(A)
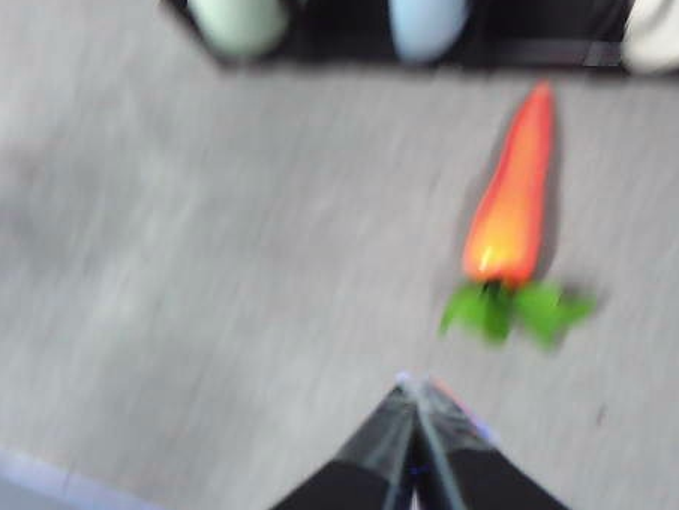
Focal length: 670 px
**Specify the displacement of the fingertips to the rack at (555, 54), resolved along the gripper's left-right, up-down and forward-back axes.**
Should be 8.9 centimetres to the right, 4.3 centimetres up and 33.4 centimetres forward.

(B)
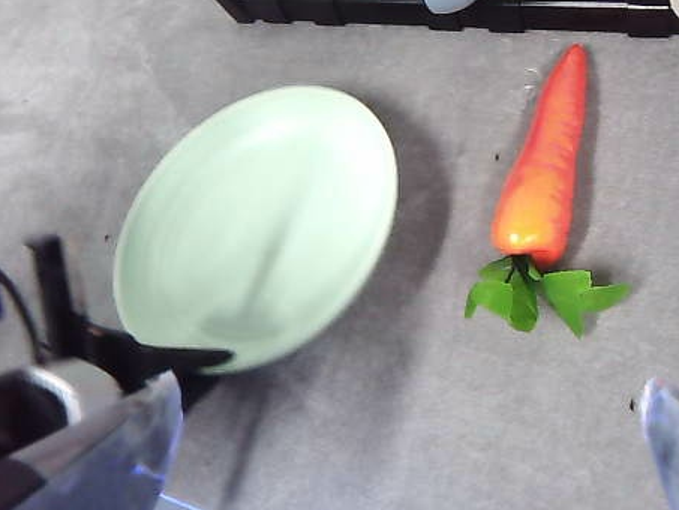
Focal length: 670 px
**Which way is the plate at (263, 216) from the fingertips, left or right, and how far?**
10.1 centimetres to the left, roughly.

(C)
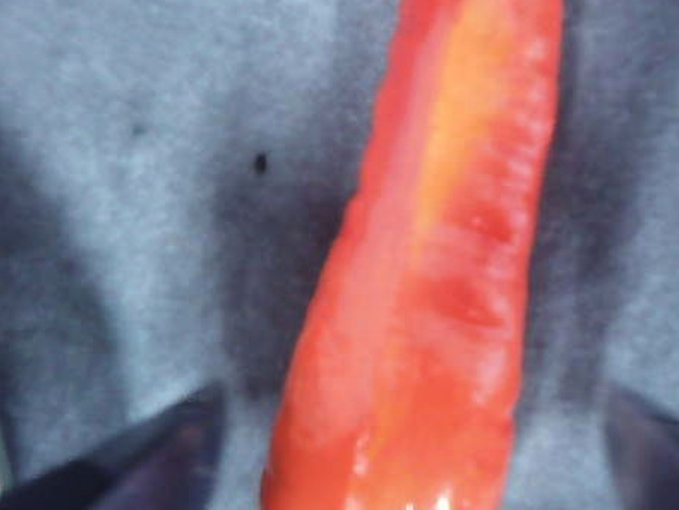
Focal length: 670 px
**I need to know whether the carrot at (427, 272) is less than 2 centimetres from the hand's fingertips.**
No.

